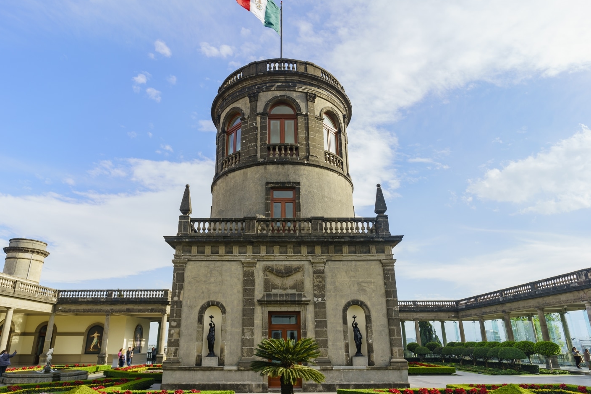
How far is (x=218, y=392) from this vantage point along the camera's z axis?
49.4 feet

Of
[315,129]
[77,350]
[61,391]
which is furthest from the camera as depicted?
[77,350]

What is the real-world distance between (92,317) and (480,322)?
41.3 meters

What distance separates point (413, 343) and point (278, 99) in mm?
32324

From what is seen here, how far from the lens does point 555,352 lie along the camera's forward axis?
27.7 metres

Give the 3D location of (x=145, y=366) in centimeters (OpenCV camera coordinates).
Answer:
(-1409, 1582, 3254)

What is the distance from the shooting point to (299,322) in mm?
18598

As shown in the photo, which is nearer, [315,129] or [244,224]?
[244,224]

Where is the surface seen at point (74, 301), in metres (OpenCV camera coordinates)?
(-21.22, 10.09, 33.66)

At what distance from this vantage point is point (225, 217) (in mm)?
21046

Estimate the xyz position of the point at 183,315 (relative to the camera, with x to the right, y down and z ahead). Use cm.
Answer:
(-576, 608, 1809)

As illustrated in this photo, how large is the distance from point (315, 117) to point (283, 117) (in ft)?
6.92

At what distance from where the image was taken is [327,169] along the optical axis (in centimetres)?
2326

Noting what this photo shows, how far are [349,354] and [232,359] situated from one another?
5931mm

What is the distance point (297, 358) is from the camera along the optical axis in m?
12.9

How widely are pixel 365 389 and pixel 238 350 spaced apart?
654 centimetres

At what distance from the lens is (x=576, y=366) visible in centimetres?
3054

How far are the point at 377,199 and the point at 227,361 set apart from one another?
11921 millimetres

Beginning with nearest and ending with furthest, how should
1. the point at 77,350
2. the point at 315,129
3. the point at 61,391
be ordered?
1. the point at 61,391
2. the point at 315,129
3. the point at 77,350

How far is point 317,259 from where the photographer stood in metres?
19.2

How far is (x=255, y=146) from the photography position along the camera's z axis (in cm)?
2325

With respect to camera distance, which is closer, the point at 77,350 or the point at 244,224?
the point at 244,224
